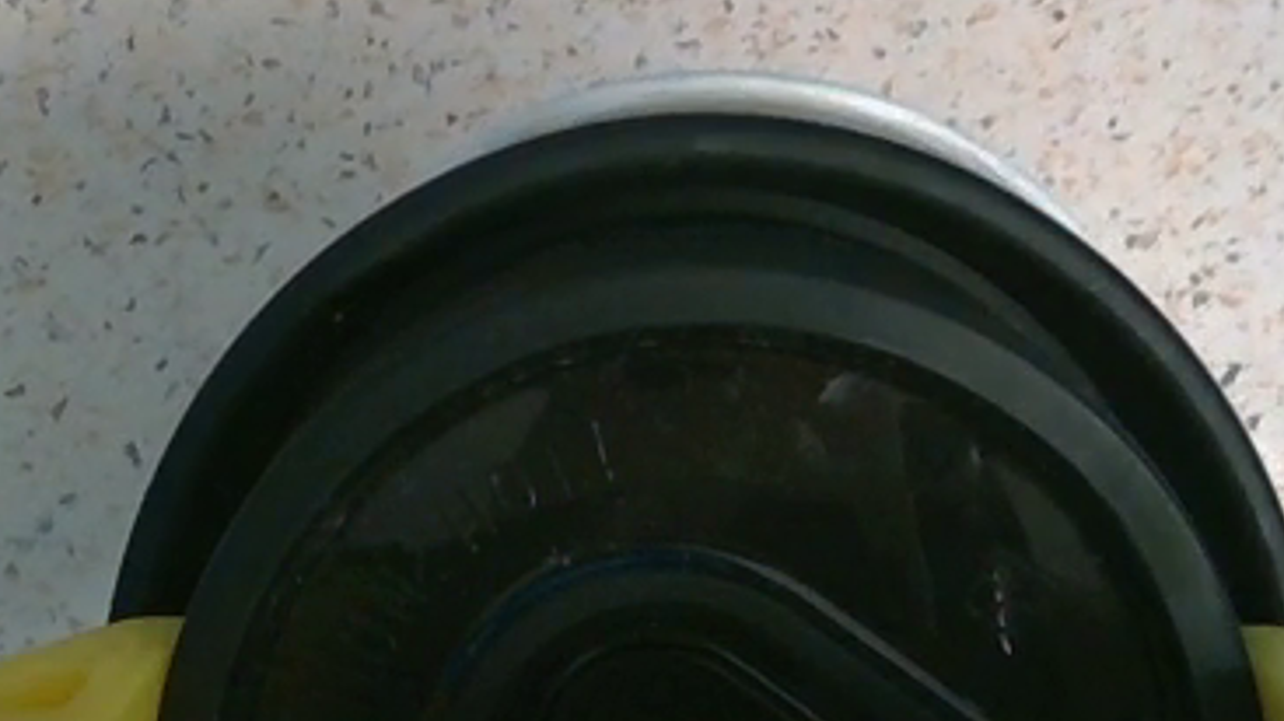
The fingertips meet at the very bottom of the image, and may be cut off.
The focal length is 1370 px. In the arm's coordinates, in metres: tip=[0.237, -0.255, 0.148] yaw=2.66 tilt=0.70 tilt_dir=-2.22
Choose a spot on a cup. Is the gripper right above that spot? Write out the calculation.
Cup: at (725, 589)
Going straight down, the gripper lands at: (707, 704)
Error right in the image ≈ -0.001 m
Error up in the image ≈ 0.008 m
Image right, in the arm's axes = (cos(yaw), sin(yaw)) = (cos(2.66), sin(2.66)) = (-0.886, 0.463)
Image up, in the arm's axes = (-sin(yaw), cos(yaw)) = (-0.463, -0.886)
Move = error right × image right + error up × image up = -0.001 × (-0.886, 0.463) + 0.008 × (-0.463, -0.886) = (-0.003, -0.008) m
New position = tip + move = (0.237, -0.255) + (-0.003, -0.008) = (0.234, -0.263) m
Length of the move = √((-0.003)² + (-0.008)²) = 0.009 m
Lined up (within 0.02 m)? 0.009 < 0.02, so yes
